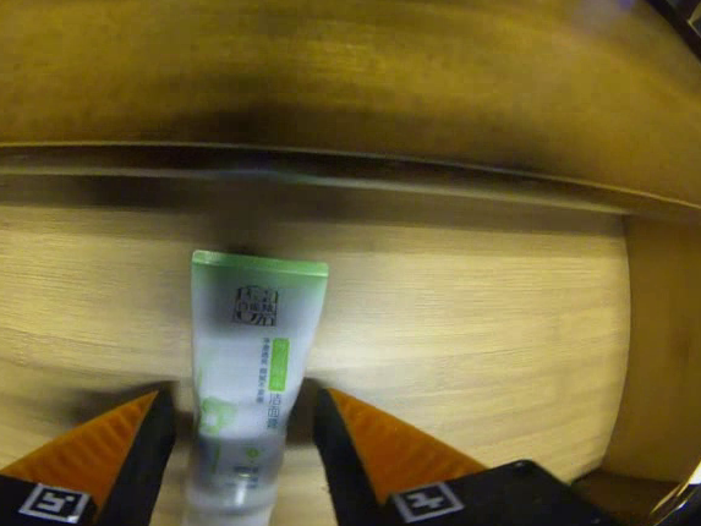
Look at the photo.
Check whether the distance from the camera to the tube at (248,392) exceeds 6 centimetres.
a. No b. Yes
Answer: b.
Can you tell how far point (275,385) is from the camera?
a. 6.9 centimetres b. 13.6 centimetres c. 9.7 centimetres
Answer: b.
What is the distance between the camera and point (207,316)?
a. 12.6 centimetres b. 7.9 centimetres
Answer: a.
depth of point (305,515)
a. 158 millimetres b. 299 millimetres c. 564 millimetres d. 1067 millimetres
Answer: a.
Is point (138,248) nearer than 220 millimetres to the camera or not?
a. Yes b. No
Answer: a.
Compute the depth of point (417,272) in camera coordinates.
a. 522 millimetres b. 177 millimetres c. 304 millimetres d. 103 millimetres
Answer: b.
